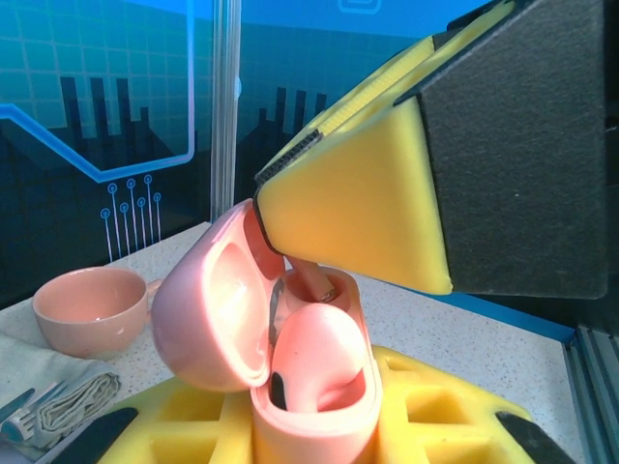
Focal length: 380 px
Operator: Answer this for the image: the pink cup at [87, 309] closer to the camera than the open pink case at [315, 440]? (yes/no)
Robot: no
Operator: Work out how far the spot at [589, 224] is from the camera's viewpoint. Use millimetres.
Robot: About 64 millimetres.
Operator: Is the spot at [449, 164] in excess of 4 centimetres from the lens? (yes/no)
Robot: yes
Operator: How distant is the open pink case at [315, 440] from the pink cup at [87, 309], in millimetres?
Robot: Around 513 millimetres.
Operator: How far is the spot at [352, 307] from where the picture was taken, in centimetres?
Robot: Roughly 7.7 centimetres.
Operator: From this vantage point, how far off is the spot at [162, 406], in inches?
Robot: It's roughly 2.4 inches from the lens.
